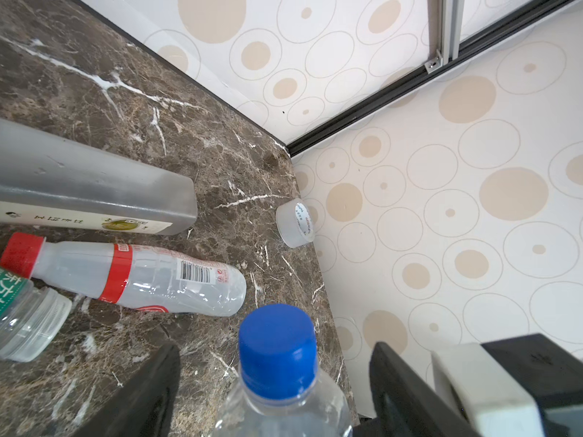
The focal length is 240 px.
Query: If the photo is revealed on screen with a downward wipe, which of the frosted bottle at 4,173 or the red cap at 24,246 shows up first?
Result: the frosted bottle
Query: Suppose the red cap at 24,246 gets bumped rightward in the photo. Does that move it toward the centre?
Result: yes
